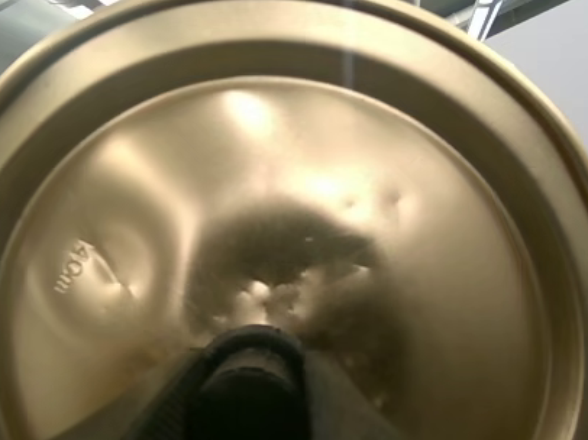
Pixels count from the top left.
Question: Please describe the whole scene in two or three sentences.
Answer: A round, gold-coloured metal object with a raised rim fills most of the view, and its shiny surface bears several dents and a small marking on the left. A dark, rounded form, probably part of the gripper, rises from the bottom edge. Small portions of a bright indoor background are visible in the upper corners.

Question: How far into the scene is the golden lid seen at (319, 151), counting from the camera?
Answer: roughly 13.4 centimeters

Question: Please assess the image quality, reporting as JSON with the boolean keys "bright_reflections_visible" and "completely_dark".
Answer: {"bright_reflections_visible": true, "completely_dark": false}

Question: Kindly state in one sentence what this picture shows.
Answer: The picture shows a close view of a dented, round, gold-coloured metal object, with a dark, rounded form in front of it at the bottom edge.

